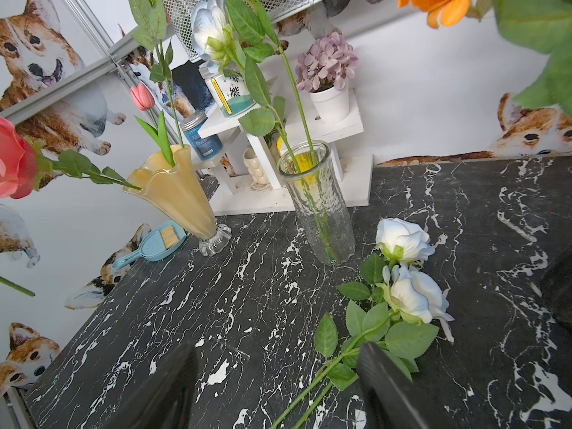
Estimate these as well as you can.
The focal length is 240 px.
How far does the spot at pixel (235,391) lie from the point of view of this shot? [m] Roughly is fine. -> Roughly 0.35 m.
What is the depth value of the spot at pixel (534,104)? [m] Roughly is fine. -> Looks like 0.14 m.
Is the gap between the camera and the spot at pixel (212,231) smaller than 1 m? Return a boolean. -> True
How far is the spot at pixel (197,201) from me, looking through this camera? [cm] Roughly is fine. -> Roughly 51 cm from the viewpoint.
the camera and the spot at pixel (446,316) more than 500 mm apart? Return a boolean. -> False
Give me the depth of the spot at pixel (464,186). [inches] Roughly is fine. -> I'd say 17 in.
